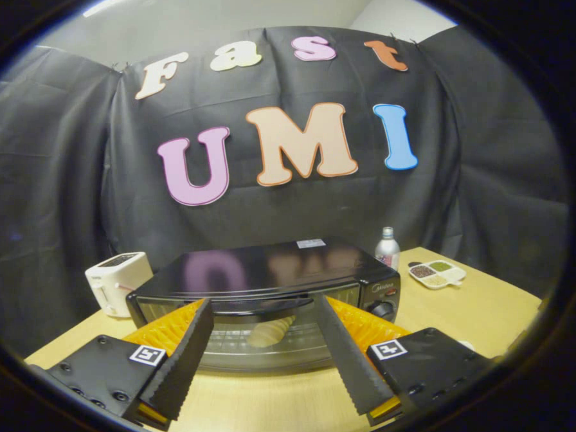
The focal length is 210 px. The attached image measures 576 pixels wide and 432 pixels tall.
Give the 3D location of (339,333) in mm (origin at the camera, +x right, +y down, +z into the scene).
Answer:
(30, 72, 95)

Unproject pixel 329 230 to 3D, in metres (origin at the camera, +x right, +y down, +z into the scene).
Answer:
(0.141, 0.055, 0.700)

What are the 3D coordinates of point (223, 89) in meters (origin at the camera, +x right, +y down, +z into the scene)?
(-0.231, -0.559, 0.640)

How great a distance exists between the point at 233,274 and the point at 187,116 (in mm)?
717

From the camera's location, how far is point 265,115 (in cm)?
63.7

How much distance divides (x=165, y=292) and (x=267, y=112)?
0.675 meters

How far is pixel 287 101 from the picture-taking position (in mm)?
644

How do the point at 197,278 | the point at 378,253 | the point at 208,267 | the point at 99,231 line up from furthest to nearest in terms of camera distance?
1. the point at 99,231
2. the point at 378,253
3. the point at 208,267
4. the point at 197,278

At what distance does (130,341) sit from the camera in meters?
0.062

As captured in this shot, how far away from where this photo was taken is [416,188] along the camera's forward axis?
70.1 centimetres

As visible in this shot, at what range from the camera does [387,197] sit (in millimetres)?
703

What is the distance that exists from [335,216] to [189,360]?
2.172 feet

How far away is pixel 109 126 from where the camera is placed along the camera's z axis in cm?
63.9

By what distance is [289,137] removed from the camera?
2.127 ft

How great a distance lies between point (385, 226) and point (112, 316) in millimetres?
945

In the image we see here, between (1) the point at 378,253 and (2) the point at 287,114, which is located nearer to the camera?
(1) the point at 378,253

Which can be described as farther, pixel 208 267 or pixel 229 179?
pixel 229 179

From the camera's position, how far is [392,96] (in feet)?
2.129

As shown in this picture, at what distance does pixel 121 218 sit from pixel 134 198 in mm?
117

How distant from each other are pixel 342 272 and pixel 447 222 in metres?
0.828

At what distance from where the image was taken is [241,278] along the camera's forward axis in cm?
24.5

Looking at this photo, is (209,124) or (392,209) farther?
(392,209)

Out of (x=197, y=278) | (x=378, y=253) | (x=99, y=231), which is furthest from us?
(x=99, y=231)
